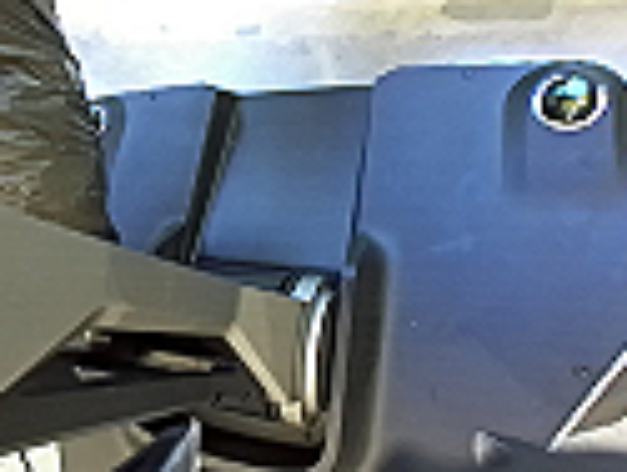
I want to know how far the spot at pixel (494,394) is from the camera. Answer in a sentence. The spot at pixel (494,394) is at a depth of 37.2 centimeters.
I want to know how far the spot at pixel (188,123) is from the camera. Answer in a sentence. The spot at pixel (188,123) is at a depth of 53.9 centimeters.
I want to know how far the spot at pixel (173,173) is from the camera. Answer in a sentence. The spot at pixel (173,173) is at a depth of 52.4 centimeters.
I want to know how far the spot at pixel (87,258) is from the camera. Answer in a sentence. The spot at pixel (87,258) is at a depth of 17.2 centimeters.
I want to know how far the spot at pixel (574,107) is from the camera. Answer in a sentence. The spot at pixel (574,107) is at a depth of 40.4 centimeters.
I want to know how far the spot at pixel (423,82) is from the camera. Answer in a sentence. The spot at pixel (423,82) is at a depth of 45.5 centimeters.
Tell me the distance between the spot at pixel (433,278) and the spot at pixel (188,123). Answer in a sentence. Between the spot at pixel (433,278) and the spot at pixel (188,123), the distance is 33.8 centimeters.
